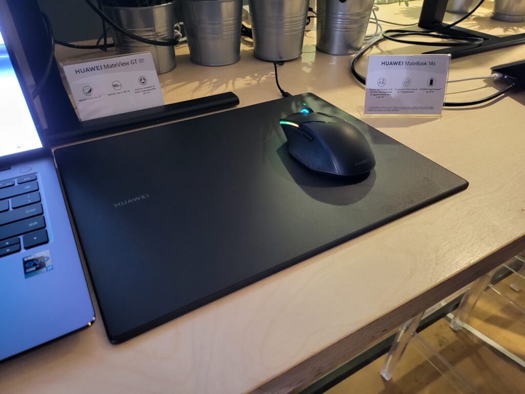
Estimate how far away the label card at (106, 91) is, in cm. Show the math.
Opposite edges: (67, 91), (157, 74)
Actual span ≈ 11.6 cm
Span in pixels = √((157 − 67)² + (91 − 74)²) = 92 px
Focal length ≈ 360 px
Distance from the camera = focal length × actual span ÷ span in pixels = 360 × 11.6 ÷ 92 = 45.4 cm
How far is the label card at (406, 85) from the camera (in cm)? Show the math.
Opposite edges: (365, 85), (447, 85)
Actual span ≈ 10.9 cm
Span in pixels = 447 − 365 = 82 px
Distance from the camera = focal length × actual span ÷ span in pixels = 360 × 10.9 ÷ 82 = 47.9 cm
